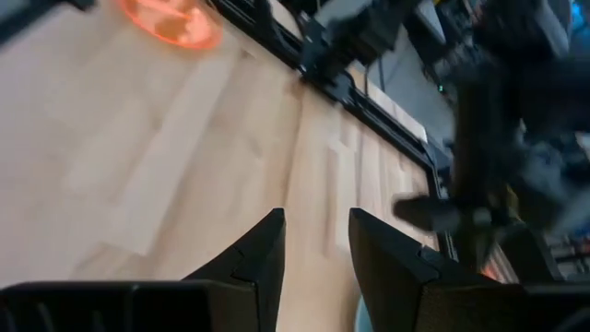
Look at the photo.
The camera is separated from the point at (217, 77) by 0.434 m.
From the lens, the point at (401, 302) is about 0.069 m away.
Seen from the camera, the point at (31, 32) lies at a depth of 0.298 m.
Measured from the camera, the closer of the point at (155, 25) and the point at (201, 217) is the point at (201, 217).
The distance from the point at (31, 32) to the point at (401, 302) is 0.405 m.
